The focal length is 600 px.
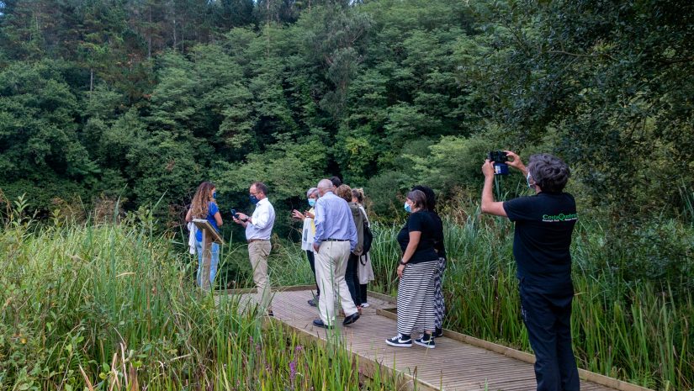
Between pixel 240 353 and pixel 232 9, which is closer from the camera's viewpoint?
pixel 240 353

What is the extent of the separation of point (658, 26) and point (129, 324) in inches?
166

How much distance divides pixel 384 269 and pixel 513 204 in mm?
5712

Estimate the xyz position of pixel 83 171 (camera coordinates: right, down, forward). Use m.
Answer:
(-12.39, -1.15, 28.20)

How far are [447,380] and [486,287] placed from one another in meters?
1.99

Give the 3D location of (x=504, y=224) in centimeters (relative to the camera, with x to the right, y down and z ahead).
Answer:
(176, 33, 671)

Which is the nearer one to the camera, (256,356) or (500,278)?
(256,356)

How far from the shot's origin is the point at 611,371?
14.0ft

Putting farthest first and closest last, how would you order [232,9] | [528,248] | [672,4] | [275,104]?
1. [232,9]
2. [275,104]
3. [672,4]
4. [528,248]

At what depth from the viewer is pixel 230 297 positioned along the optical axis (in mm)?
4637

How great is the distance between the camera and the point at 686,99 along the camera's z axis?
4.38 metres

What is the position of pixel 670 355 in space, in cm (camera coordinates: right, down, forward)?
(207, 102, 383)

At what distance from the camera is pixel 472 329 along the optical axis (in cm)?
586

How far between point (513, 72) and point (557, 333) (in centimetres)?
249

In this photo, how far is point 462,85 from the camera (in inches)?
226

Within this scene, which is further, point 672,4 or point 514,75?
point 514,75

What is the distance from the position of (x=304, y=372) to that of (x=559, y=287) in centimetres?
154

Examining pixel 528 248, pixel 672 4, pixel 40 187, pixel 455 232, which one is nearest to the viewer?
pixel 528 248

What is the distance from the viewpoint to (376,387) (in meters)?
3.31

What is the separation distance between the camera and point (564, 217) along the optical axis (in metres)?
3.41

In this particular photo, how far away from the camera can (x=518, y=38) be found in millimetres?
4969

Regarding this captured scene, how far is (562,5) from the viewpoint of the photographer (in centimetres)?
486

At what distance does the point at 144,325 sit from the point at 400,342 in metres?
2.13
